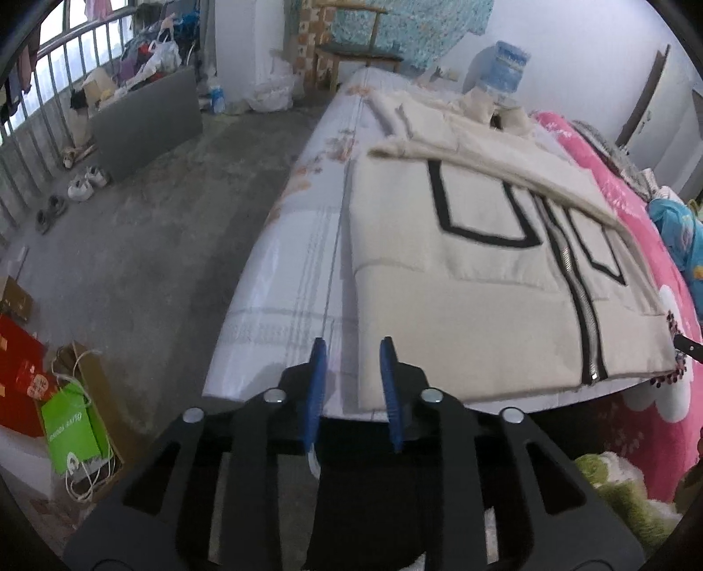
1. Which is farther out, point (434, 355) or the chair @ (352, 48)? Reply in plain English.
Of point (434, 355) and the chair @ (352, 48), the one with the larger depth is the chair @ (352, 48).
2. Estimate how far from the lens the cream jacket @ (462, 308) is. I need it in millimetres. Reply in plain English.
Relative to the camera, the cream jacket @ (462, 308) sits at a depth of 184mm.
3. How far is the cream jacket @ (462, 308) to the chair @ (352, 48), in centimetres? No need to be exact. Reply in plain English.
The cream jacket @ (462, 308) and the chair @ (352, 48) sit about 154cm from each other.
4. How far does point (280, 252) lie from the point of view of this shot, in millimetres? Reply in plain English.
From the lens, point (280, 252) is about 197mm away.
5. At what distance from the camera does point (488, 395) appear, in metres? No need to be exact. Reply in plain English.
The depth of point (488, 395) is 0.15m.
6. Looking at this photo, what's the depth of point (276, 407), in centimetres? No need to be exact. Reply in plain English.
Along the camera's viewing axis, point (276, 407) is 7cm out.
